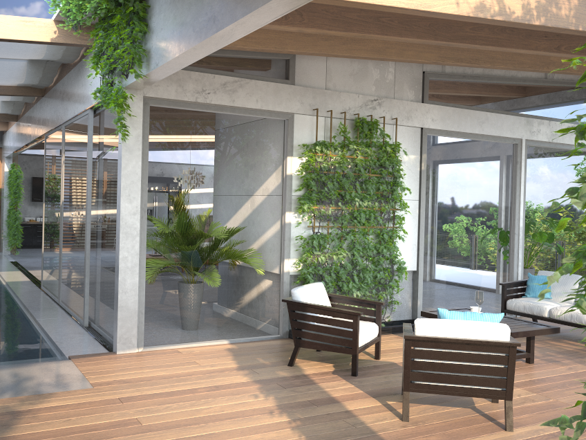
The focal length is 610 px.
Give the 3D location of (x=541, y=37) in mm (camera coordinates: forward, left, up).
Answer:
(7264, -2917, 2148)

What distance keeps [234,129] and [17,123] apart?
378 inches

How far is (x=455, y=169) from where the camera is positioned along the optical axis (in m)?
8.60

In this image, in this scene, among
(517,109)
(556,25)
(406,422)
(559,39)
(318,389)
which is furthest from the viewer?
(517,109)

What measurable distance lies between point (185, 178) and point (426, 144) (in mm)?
3441

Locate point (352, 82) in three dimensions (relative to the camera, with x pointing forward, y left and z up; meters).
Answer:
(7.64, -0.73, 1.71)

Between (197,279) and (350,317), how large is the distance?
1881mm

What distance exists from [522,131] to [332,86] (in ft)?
11.1

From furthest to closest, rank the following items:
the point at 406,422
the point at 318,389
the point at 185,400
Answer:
the point at 318,389 → the point at 185,400 → the point at 406,422

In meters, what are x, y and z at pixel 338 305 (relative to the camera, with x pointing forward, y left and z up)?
(6.57, -0.48, -0.91)

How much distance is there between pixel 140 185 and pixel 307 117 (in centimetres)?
220

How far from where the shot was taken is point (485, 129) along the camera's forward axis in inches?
346

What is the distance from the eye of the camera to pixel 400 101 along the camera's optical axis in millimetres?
7992

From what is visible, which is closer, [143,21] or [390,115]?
[143,21]

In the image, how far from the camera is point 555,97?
31.6ft

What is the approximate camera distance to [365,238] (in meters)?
7.64

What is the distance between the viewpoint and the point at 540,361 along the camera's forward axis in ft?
21.5

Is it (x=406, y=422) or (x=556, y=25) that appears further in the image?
(x=556, y=25)

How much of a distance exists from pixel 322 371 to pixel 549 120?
19.5ft

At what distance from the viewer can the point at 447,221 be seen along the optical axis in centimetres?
855

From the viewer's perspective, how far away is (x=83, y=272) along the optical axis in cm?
774

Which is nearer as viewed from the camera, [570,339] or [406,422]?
[406,422]

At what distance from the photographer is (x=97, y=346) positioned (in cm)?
662
